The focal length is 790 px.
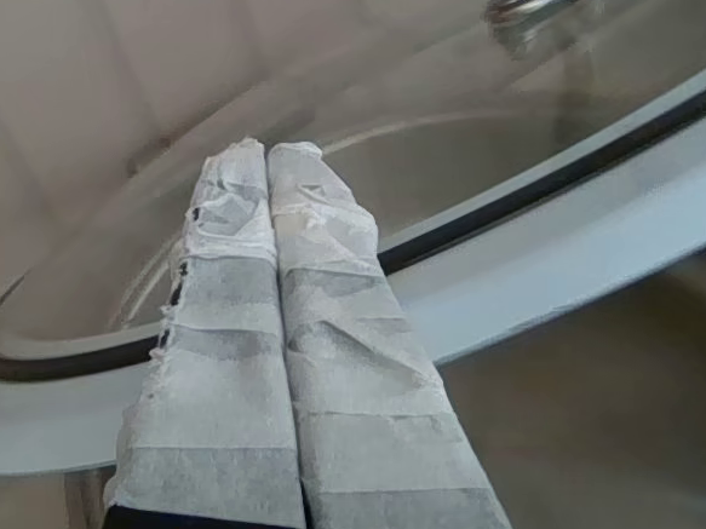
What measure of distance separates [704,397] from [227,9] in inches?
12.16

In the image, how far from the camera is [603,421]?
0.404m

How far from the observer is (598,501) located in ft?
1.244

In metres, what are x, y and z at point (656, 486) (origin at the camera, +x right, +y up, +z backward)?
(0.129, -0.096, -0.382)

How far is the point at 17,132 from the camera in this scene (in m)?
0.397

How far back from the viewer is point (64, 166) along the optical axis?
1.403ft

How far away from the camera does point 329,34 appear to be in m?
0.497

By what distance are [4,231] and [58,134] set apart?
0.212 feet

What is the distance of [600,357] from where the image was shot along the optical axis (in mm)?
421

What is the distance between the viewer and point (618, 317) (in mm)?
422

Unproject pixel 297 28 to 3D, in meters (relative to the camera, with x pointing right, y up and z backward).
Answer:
(-0.034, 0.145, -0.480)

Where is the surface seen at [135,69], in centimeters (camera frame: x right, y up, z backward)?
(-12.1, 10.9, -42.4)

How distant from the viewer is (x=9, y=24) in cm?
36.1

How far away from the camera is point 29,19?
0.366 meters
